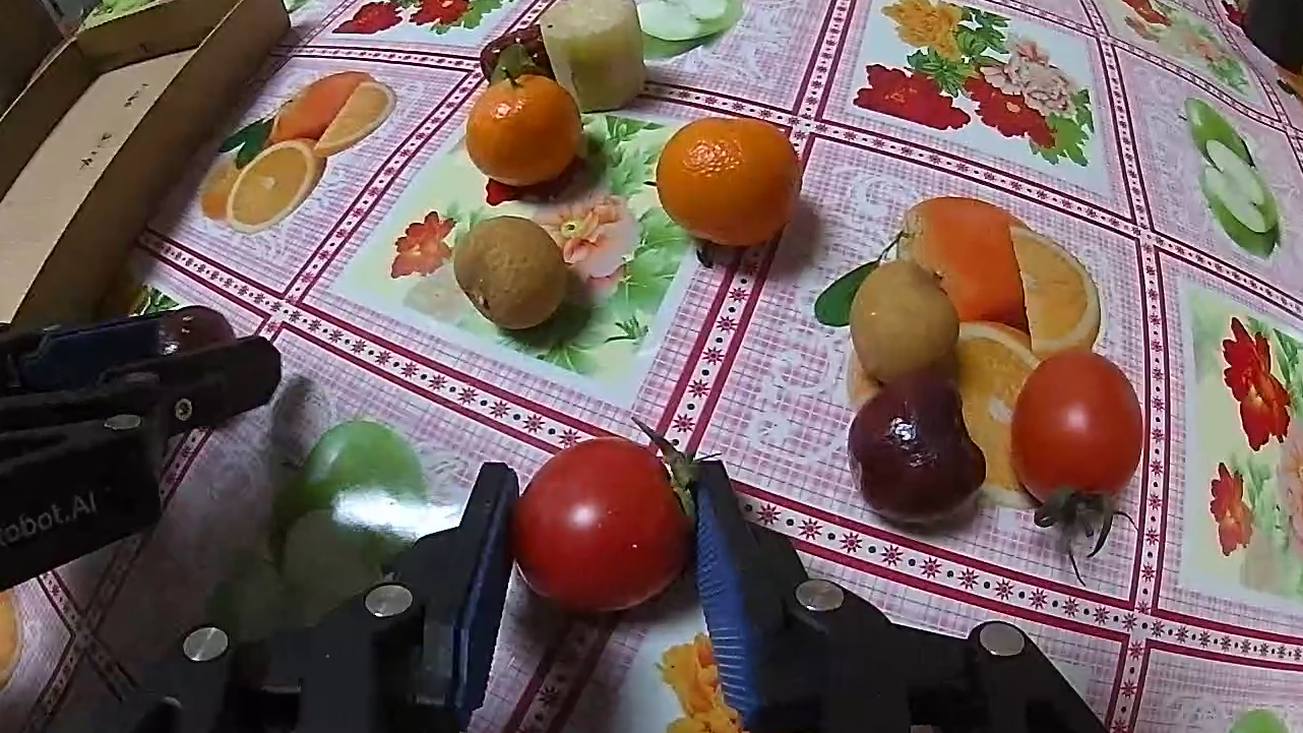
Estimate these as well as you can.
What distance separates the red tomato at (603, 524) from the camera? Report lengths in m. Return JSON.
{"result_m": 0.102}

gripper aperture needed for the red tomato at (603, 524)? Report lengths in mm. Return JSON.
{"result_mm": 31}

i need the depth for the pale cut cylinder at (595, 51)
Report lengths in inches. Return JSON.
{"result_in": 7.3}

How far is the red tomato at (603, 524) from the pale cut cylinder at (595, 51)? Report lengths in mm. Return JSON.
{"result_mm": 144}

